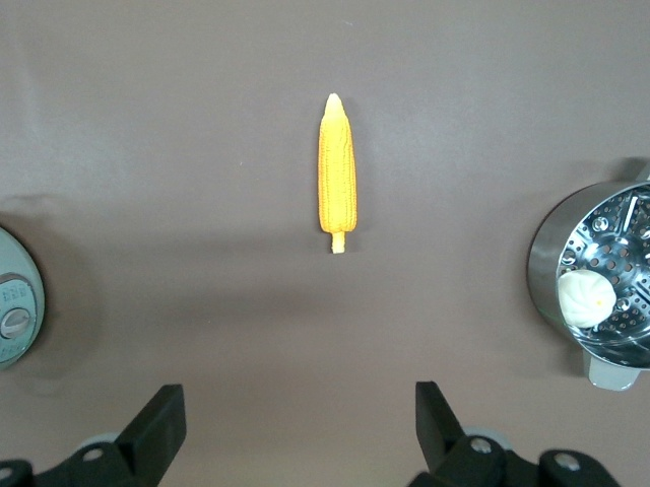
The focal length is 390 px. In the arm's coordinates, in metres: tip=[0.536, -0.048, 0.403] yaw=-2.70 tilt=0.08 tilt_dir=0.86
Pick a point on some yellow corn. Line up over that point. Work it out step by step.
Yellow corn: at (337, 178)
Where the gripper would land: (335, 248)
Error right in the picture ≈ 0.004 m
Error up in the picture ≈ 0.094 m
Picture right, in the arm's axes = (cos(yaw), sin(yaw)) = (cos(-2.70), sin(-2.70)) = (-0.904, -0.427)
Picture up, in the arm's axes = (-sin(yaw), cos(yaw)) = (0.427, -0.904)
Move = error right × picture right + error up × picture up = 0.004 × (-0.904, -0.427) + 0.094 × (0.427, -0.904) = (0.037, -0.087) m
Target = tip + move = (0.536, -0.048) + (0.037, -0.087) = (0.573, -0.135) m
Length of the move = √(0.037² + (-0.087)²) = 0.095 m
Lined up before moving (within 0.02 m)? 0.095 ≥ 0.02, so no
